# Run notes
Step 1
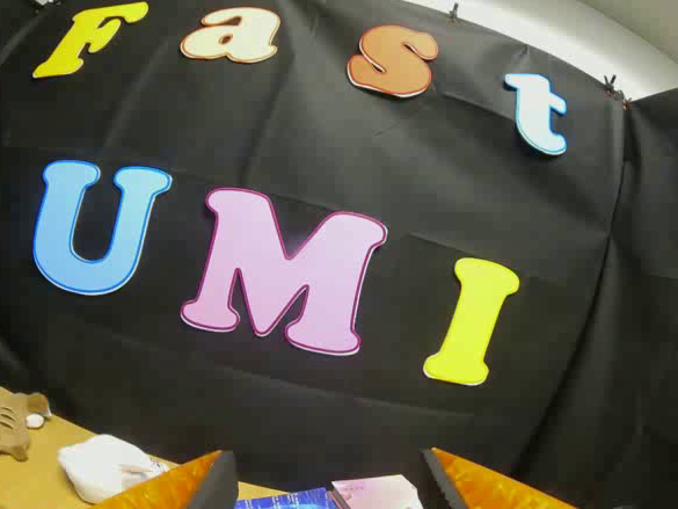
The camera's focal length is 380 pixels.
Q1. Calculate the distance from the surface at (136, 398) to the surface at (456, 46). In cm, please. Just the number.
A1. 118.5

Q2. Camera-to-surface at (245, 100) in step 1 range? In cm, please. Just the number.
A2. 73.0

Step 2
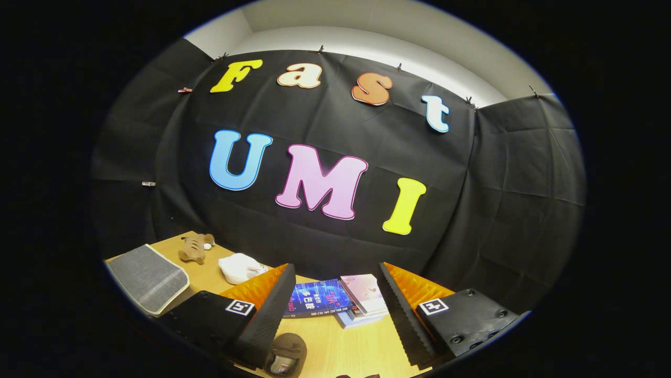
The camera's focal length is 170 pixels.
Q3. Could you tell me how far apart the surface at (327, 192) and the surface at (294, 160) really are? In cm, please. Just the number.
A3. 21.4

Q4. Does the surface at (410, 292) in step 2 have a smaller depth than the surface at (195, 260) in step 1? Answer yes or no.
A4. yes

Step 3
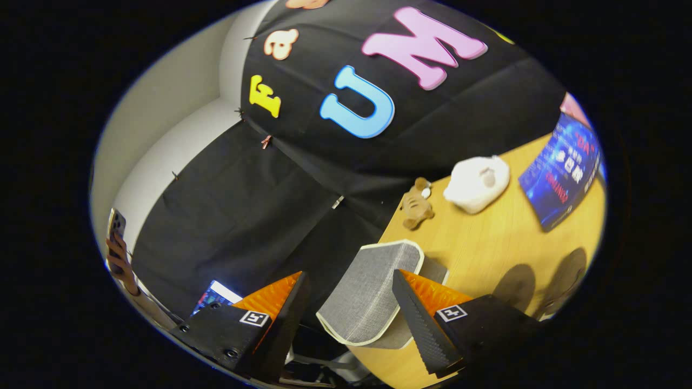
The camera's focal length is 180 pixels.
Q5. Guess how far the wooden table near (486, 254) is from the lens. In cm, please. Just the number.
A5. 29.2

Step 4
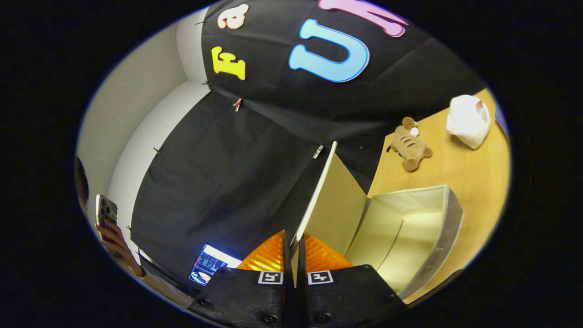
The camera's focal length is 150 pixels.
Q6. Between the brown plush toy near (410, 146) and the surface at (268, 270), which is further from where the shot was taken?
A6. brown plush toy near (410, 146)

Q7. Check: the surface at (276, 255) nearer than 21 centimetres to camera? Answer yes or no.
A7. yes

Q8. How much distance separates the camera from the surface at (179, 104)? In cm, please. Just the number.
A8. 95.2

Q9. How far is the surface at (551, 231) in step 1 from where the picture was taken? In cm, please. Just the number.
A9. 76.4

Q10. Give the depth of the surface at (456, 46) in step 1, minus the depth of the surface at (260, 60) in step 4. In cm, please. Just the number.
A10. 21.2

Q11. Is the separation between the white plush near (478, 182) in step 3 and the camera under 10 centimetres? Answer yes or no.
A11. no

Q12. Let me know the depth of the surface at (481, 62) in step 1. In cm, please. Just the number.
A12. 77.8

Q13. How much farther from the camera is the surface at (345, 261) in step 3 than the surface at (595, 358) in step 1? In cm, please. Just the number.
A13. 32.4

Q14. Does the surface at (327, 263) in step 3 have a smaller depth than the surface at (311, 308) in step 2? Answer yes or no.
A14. no

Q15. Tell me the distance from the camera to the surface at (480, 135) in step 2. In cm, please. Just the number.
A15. 68.3

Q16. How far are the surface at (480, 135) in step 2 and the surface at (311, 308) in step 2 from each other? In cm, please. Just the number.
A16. 122.6

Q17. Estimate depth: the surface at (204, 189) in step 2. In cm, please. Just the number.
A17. 69.7

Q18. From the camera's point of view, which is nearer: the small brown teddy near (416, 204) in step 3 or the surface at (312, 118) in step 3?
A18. small brown teddy near (416, 204) in step 3

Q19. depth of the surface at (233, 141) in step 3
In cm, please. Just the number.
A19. 108.3

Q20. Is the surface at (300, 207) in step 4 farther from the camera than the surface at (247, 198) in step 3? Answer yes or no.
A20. no

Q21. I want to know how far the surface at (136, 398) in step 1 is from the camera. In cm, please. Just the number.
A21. 67.1

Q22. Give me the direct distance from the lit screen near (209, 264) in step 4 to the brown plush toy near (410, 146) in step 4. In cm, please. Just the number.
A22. 119.0

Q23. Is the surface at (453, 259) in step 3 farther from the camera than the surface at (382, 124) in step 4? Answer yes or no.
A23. no

